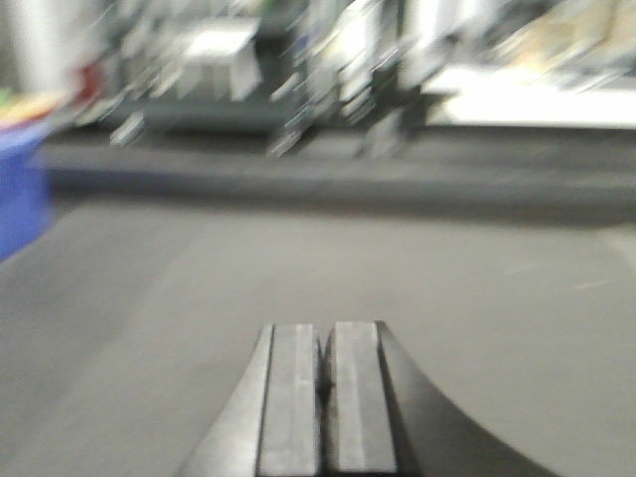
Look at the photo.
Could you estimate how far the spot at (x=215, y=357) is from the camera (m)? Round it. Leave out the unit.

0.55

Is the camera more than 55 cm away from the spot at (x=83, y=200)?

Yes

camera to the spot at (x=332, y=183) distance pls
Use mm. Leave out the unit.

870

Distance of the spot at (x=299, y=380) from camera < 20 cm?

Yes

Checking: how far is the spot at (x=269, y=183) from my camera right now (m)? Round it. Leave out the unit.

0.90

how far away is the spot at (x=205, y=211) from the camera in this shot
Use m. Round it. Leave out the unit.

0.94

